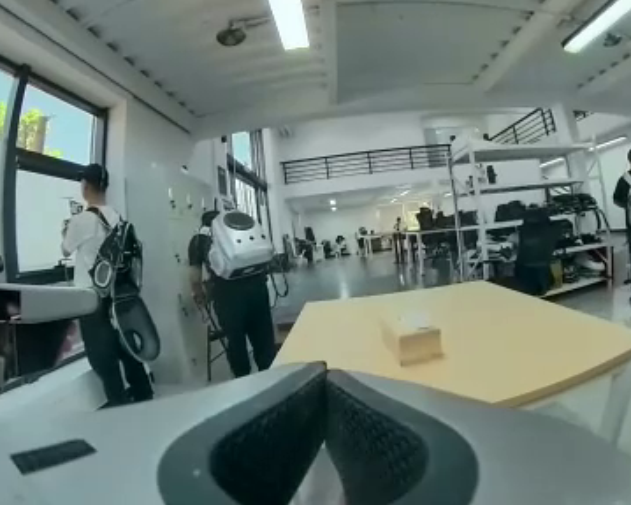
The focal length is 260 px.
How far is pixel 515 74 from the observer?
238.3 centimetres

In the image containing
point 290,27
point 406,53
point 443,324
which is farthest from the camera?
point 406,53

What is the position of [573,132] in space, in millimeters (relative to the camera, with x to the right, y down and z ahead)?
(3590, -1643, 2561)

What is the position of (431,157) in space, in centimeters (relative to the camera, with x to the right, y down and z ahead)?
(220.5, -181.1, 462.7)

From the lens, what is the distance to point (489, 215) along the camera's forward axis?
552.8 centimetres

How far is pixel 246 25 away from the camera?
169.7 centimetres

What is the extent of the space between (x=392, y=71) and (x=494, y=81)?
1.224 m

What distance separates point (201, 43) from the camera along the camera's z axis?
5.940ft

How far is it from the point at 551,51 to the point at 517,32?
666mm

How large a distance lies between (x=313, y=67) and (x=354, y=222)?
120.64 inches

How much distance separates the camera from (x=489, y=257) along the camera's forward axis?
7.943ft

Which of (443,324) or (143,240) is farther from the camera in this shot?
(143,240)

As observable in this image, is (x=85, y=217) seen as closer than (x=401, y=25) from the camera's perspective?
Yes

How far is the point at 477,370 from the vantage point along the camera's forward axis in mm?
542

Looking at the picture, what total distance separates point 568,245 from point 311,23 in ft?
11.843

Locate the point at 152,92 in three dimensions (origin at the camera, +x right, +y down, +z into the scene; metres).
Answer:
(-1.704, -1.612, 2.259)

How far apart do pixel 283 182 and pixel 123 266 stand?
376.3cm

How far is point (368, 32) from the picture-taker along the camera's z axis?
189.3 cm

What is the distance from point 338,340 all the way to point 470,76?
135.80 inches

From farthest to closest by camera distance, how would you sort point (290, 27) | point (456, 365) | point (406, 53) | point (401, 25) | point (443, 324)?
1. point (406, 53)
2. point (401, 25)
3. point (290, 27)
4. point (443, 324)
5. point (456, 365)

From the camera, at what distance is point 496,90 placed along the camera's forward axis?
8.872ft

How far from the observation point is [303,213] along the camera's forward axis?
5.166 metres

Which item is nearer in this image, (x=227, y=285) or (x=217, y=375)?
(x=227, y=285)
